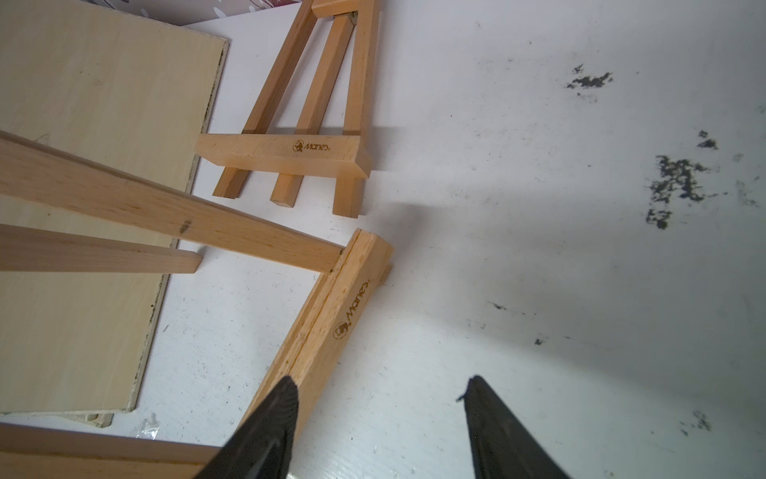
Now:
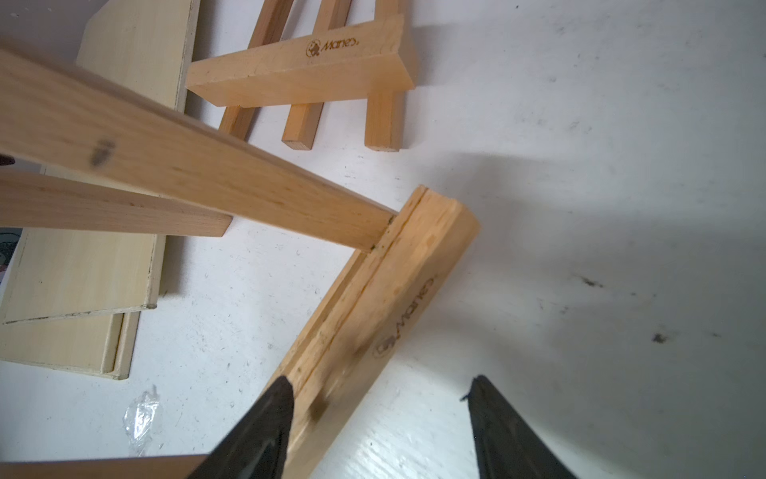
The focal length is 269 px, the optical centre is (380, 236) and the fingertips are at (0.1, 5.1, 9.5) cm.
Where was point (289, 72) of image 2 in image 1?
[280, 158]
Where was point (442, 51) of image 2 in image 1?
[395, 147]
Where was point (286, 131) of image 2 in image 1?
[274, 193]
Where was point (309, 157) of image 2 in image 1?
[291, 213]
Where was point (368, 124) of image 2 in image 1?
[335, 198]
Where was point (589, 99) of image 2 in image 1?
[496, 183]
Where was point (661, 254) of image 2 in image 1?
[539, 287]
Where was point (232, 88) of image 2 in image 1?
[233, 158]
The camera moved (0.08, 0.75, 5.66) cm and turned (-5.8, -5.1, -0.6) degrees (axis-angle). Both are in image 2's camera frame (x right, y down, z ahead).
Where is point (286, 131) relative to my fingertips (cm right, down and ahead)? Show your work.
Same point in image 1: (274, 193)
Lens distortion: small, but non-square pixels can throw off triangulation
Estimated depth ≈ 20.1 cm
Right of the camera ≈ -7.1 cm
Down from the camera ≈ -7.3 cm
From the fingertips = (right, down, depth) - fingertips = (-7.1, -7.3, 20.1) - (0.1, 5.1, 9.5) = (-7.2, -12.4, 10.6) cm
Would the fingertips close on that exact spot? no
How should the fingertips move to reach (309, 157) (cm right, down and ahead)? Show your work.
Same point in image 1: (291, 213)
Lens distortion: small, but non-square pixels can throw off triangulation
Estimated depth ≈ 20.5 cm
Right of the camera ≈ -5.4 cm
Down from the camera ≈ -5.6 cm
From the fingertips = (right, down, depth) - fingertips = (-5.4, -5.6, 20.5) - (0.1, 5.1, 9.5) = (-5.5, -10.7, 11.0) cm
Would the fingertips close on that exact spot? no
